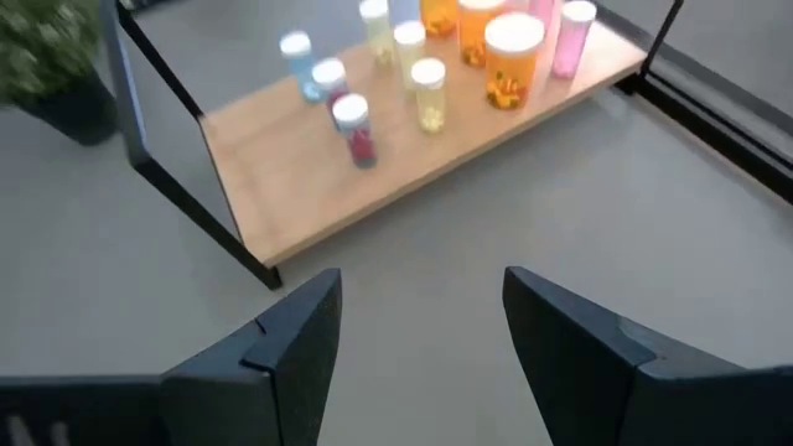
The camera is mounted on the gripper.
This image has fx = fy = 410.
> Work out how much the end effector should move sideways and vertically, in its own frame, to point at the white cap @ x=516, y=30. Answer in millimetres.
98 mm to the right; 90 mm up
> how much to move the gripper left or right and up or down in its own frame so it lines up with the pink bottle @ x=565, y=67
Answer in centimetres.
15.4 cm to the right; 6.0 cm up
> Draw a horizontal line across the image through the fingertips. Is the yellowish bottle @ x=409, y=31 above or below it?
above
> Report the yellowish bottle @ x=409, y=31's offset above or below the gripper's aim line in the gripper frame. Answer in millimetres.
91 mm up
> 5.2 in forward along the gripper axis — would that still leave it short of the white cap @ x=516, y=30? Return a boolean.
true
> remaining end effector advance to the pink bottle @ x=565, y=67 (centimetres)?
31.1 cm
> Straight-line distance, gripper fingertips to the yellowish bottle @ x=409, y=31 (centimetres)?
33.4 cm
